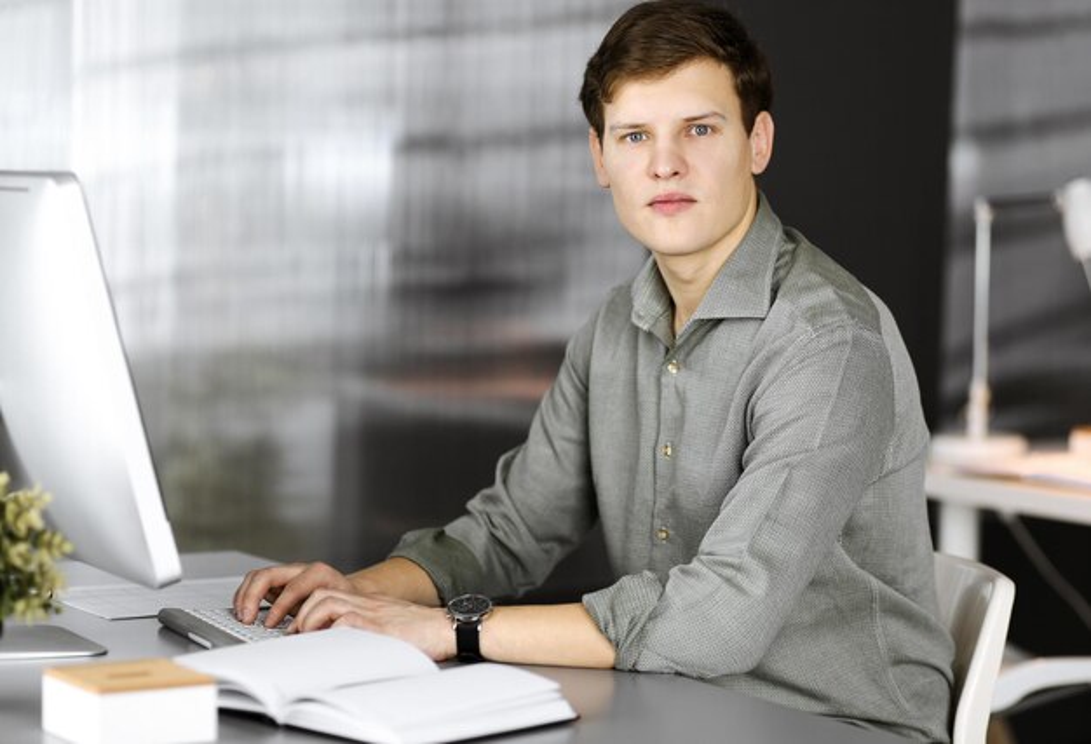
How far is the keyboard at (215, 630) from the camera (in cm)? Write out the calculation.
Edge pixels: (159, 623), (288, 626)
Physical size: about 10.5 cm
Size in the image = sqrt((288 - 159)^2 + (626 - 623)^2) = 129 px
Focal length: about 2600 px
Distance = focal length * physical size / size in the image = 2600 * 10.5 / 129 = 211.6 cm
